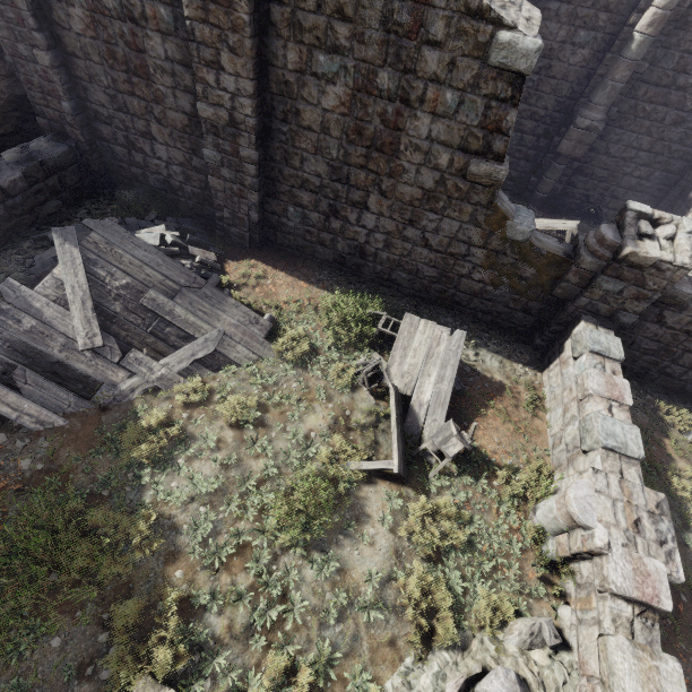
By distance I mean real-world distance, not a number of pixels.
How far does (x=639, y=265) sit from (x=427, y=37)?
5.94 metres

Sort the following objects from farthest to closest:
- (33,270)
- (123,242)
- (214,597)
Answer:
(33,270) → (123,242) → (214,597)

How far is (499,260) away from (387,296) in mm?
2988

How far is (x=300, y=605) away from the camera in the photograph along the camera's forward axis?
529 cm

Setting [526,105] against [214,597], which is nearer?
[214,597]

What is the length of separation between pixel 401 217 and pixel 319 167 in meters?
2.23

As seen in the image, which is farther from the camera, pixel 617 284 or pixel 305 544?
pixel 617 284

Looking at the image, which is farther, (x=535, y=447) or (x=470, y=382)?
(x=470, y=382)

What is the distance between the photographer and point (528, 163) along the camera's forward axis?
15191 millimetres

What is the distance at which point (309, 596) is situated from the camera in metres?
5.43

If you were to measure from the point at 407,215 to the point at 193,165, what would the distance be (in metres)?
5.68

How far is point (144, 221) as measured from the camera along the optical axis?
960 centimetres

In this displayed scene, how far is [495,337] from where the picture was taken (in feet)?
31.9

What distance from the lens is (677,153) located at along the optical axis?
43.9ft

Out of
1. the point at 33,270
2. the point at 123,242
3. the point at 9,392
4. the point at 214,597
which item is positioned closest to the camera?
the point at 214,597

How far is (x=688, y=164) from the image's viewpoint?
1351 cm

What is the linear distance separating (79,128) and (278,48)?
6.13m

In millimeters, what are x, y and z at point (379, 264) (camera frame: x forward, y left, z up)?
(9811, -903, 2235)

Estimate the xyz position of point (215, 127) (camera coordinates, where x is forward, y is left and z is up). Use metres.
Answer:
(7.91, 2.87, 4.81)

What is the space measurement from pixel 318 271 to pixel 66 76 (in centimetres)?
744

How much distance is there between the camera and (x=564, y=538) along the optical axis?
6097 millimetres

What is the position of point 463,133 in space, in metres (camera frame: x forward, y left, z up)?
(6.88, -2.24, 4.06)

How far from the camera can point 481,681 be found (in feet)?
16.2
